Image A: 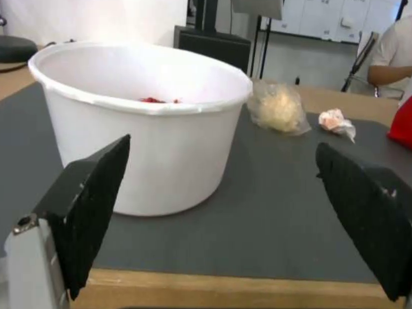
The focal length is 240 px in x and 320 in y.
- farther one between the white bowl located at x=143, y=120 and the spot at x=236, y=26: the spot at x=236, y=26
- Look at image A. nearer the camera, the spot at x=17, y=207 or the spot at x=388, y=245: the spot at x=388, y=245
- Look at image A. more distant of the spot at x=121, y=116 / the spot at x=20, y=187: the spot at x=20, y=187
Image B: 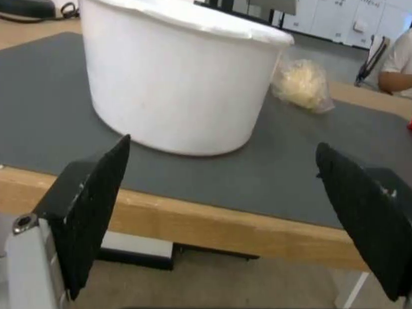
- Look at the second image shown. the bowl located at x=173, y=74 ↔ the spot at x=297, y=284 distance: 124.5cm
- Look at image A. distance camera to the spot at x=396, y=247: 7.9cm
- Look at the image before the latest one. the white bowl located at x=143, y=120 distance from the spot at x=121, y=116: 1.6cm
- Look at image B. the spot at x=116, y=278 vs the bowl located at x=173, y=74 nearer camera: the bowl located at x=173, y=74
